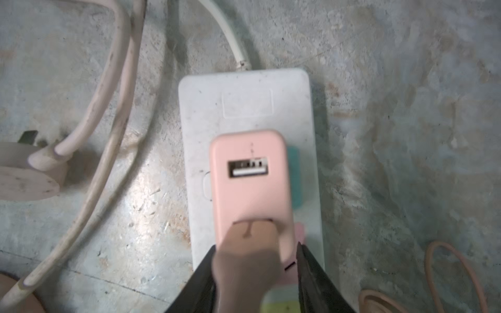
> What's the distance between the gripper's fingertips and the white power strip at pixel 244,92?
Approximately 0.084 metres.
